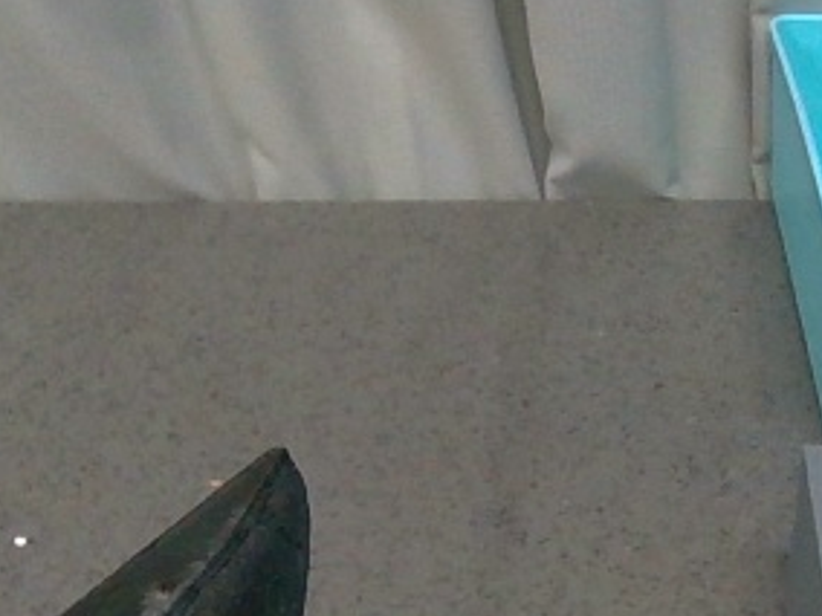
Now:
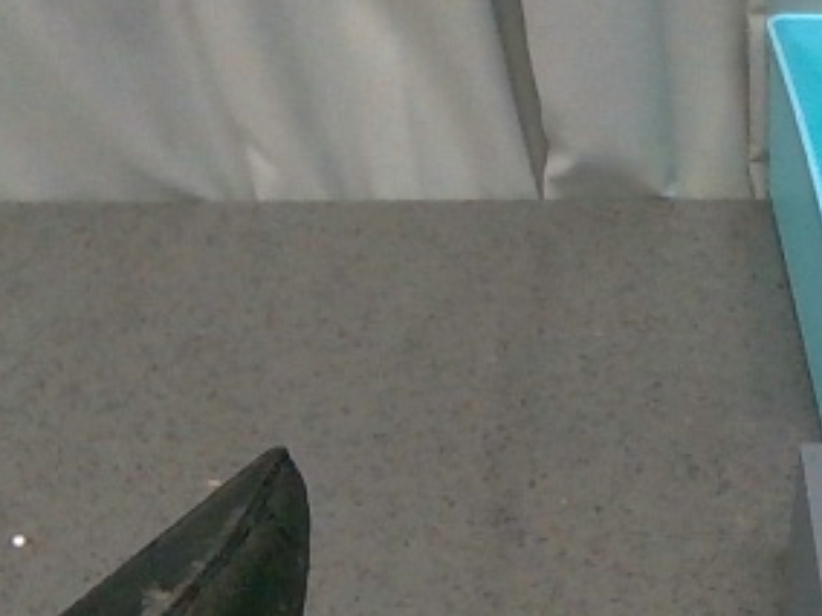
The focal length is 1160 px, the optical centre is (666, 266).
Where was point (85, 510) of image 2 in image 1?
[87, 510]
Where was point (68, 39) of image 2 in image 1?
[70, 38]
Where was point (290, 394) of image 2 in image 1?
[292, 394]
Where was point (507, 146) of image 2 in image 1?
[510, 146]
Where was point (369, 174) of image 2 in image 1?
[371, 175]
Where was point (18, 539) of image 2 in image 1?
[20, 539]
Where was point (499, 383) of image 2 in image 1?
[501, 383]
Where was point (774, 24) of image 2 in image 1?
[776, 25]
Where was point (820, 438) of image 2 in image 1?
out of view
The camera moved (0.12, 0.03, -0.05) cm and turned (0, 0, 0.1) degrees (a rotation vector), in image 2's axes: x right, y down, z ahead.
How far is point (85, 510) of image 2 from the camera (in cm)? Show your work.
Same point in image 1: (87, 510)
Lens distortion: small
Without the rotation = (87, 510) rotated by (0, 0, -0.1) degrees = (87, 511)
Shift in x = 87 − 85 = 2 px, too small to triangulate
Depth by eye ≈ 44.9 cm
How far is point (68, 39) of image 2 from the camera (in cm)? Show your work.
Same point in image 1: (70, 38)
Lens distortion: small
Without the rotation = (70, 38) rotated by (0, 0, -0.1) degrees = (70, 39)
Shift in x = 70 − 68 = 2 px, too small to triangulate
Depth by eye ≈ 58.2 cm
